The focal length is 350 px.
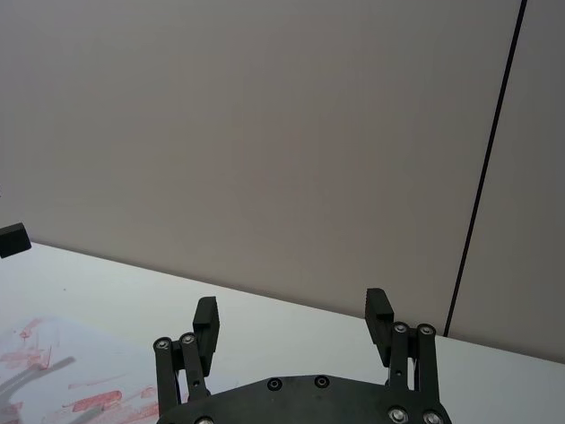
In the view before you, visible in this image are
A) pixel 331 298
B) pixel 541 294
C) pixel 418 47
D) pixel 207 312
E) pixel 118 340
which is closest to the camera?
pixel 207 312

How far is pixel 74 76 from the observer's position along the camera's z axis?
0.46 metres

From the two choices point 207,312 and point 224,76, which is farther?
point 224,76

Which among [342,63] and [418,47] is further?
[342,63]

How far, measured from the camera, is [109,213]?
54.9cm

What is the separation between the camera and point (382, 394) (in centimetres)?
9.5

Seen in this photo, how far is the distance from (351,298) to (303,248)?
0.09m

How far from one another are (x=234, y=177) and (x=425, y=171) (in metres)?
0.22

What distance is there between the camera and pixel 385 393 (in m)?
0.10

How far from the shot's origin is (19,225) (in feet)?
1.05

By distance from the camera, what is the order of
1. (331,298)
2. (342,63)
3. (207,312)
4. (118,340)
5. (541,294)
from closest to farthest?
1. (207,312)
2. (342,63)
3. (541,294)
4. (118,340)
5. (331,298)

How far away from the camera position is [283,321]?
45.5 centimetres

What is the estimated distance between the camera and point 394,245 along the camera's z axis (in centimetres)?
41.3

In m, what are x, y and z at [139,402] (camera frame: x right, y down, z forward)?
(-0.137, 0.184, 0.335)

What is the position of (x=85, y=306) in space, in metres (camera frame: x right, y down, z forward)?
(-0.265, 0.127, 0.470)

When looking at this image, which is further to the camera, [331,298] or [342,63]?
[331,298]

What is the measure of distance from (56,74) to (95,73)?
0.07 m

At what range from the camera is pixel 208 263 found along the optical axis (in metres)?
0.52

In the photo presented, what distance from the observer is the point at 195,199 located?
1.583ft

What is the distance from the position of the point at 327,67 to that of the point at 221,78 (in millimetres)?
123

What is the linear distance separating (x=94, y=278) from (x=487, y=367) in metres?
0.54

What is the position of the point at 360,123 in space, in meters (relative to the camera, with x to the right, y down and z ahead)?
(0.081, -0.092, 0.367)

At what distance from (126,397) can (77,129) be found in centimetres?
36.8
